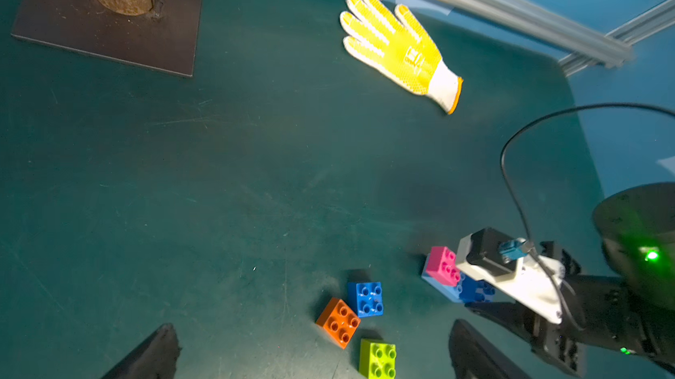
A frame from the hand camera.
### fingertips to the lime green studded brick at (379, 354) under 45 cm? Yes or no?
yes

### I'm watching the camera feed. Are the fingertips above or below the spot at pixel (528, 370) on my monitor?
above

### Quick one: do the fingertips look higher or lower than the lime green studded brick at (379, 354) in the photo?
higher

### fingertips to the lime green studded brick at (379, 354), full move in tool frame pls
right by 2.6 in, then down by 7.7 in, then forward by 4.0 in

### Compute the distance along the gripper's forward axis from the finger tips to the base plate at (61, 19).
approx. 8.7 in

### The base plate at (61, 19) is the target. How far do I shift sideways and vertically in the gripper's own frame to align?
left by 9.2 in, then up by 3.5 in

